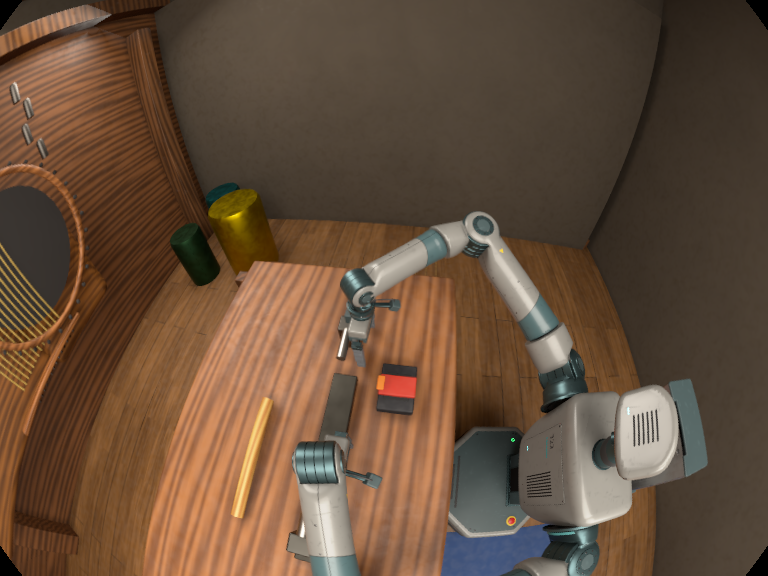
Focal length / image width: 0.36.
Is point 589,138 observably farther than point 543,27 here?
Yes

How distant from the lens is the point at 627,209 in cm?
172.2

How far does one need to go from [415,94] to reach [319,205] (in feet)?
4.402

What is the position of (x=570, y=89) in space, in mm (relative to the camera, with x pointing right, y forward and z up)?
(1351, 1331, 1438)

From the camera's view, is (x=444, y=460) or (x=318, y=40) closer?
(x=444, y=460)

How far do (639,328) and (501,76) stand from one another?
216.0 cm

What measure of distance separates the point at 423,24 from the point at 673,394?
216.5 centimetres

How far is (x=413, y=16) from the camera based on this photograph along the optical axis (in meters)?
1.191

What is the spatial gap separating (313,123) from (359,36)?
788mm

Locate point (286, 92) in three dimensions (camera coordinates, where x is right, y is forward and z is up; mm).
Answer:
(-752, 1690, 1508)

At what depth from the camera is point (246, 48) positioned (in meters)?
1.380

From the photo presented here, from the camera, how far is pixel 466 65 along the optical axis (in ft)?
4.630

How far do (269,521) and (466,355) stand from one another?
1.459 metres

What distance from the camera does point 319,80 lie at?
1614 millimetres

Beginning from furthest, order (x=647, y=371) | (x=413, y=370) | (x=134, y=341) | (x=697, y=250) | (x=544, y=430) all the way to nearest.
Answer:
(x=134, y=341)
(x=647, y=371)
(x=697, y=250)
(x=413, y=370)
(x=544, y=430)

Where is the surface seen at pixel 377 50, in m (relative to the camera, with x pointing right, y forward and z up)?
(-0.044, 1.414, 1.618)

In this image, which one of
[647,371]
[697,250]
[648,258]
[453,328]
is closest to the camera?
[453,328]

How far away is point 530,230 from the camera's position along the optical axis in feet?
7.745

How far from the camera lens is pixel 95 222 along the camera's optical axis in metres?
1.237

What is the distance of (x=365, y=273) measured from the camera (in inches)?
24.89

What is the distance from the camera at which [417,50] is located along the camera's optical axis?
138.4cm

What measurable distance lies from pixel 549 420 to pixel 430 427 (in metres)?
0.315

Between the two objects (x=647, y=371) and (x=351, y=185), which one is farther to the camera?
(x=351, y=185)
